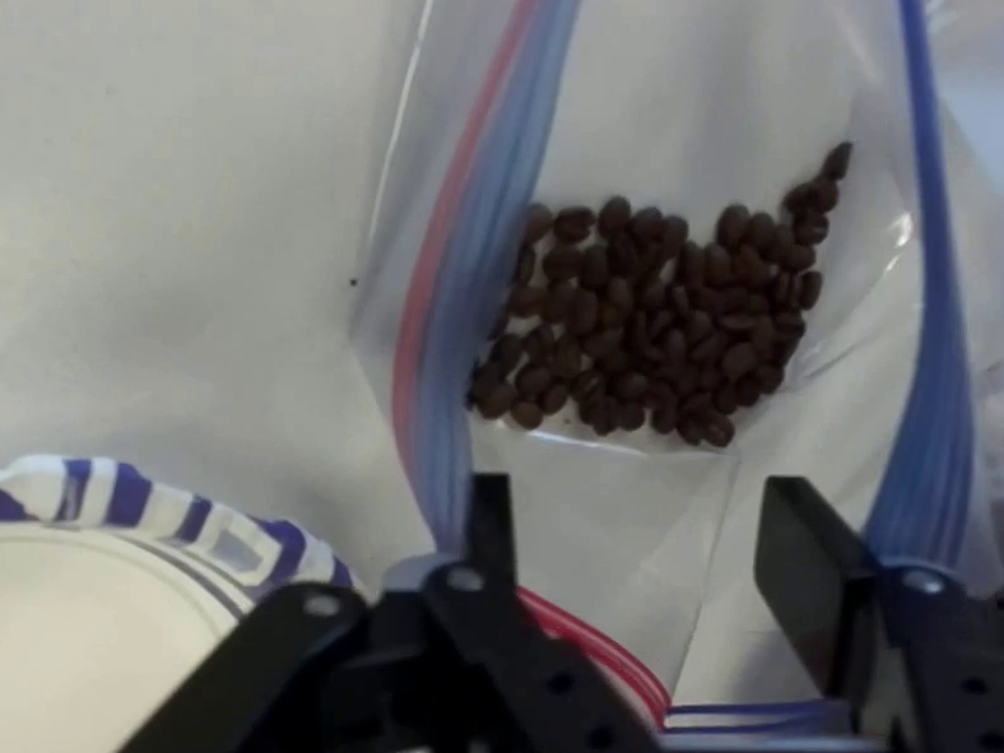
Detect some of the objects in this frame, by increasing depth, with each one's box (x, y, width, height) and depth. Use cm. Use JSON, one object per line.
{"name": "coffee bean", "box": [553, 205, 43, 38], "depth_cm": 20.6}
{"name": "coffee bean", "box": [508, 287, 39, 32], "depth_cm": 20.8}
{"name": "coffee bean", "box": [540, 243, 44, 39], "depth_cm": 20.9}
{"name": "coffee bean", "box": [598, 195, 34, 45], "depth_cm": 21.1}
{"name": "coffee bean", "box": [540, 282, 38, 42], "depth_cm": 21.2}
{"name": "coffee bean", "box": [475, 382, 42, 37], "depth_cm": 21.5}
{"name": "coffee bean", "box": [628, 206, 37, 37], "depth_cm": 21.5}
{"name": "coffee bean", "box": [715, 204, 35, 47], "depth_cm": 22.7}
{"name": "coffee bean", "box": [720, 343, 38, 38], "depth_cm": 24.0}

